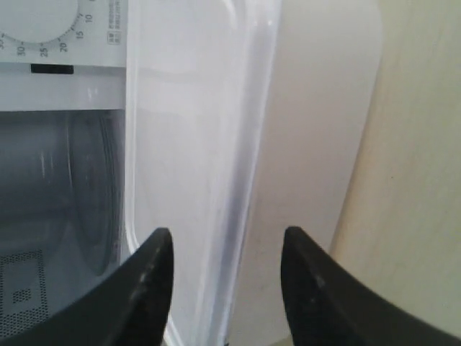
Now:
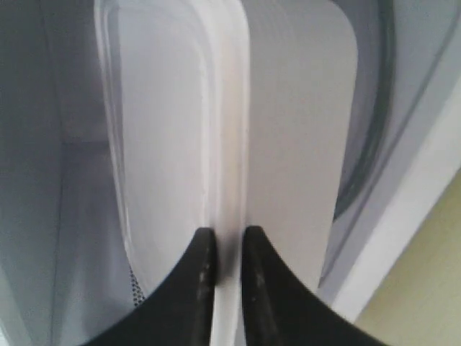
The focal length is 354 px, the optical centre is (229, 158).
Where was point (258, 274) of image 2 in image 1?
on the gripper
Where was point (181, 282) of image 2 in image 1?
on the gripper
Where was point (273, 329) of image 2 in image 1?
on the gripper
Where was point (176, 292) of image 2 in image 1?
on the gripper
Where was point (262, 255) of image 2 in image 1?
on the gripper
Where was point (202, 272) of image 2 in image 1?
on the gripper
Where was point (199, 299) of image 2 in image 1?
on the gripper
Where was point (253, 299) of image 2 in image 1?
on the gripper
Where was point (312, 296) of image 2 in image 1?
on the gripper
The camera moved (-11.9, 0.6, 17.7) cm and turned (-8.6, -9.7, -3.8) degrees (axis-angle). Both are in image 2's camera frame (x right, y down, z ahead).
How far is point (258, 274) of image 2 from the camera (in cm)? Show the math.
In image 1: it moves with the camera, so can't triangulate
Depth: about 8.8 cm
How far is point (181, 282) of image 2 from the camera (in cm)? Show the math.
In image 1: it moves with the camera, so can't triangulate
Depth: about 8.2 cm
